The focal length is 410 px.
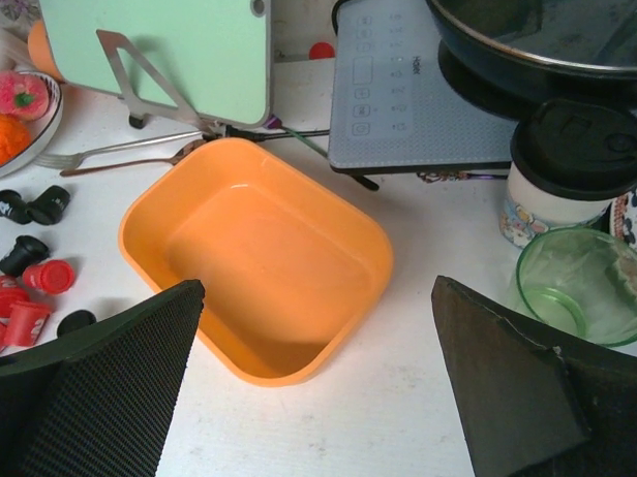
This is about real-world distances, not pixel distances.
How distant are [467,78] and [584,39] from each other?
0.120 metres

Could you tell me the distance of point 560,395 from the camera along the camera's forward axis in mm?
71

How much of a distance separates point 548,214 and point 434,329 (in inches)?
5.12

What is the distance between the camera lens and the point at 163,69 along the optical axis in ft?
1.511

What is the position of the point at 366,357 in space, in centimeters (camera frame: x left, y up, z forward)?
(-4.1, -10.2, 34.8)

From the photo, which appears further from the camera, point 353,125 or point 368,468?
point 353,125

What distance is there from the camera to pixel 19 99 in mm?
547

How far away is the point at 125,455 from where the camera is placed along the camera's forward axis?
0.093 meters

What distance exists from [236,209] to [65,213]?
8.83 inches

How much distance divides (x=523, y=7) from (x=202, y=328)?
44.3cm

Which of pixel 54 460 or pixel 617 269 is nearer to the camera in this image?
pixel 54 460

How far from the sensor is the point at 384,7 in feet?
1.663

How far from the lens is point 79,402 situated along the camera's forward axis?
0.246 feet

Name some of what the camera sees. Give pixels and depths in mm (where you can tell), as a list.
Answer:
- green glass bowl [583,285]
- induction cooker [418,84]: 432 mm
- storage basket [258,254]: 414 mm
- lidded cup [568,171]: 267 mm

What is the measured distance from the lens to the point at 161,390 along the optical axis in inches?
4.46

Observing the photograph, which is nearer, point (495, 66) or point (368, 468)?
point (368, 468)

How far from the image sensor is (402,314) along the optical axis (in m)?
0.362

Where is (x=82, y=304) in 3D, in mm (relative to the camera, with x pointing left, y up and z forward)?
(249, -69, 423)
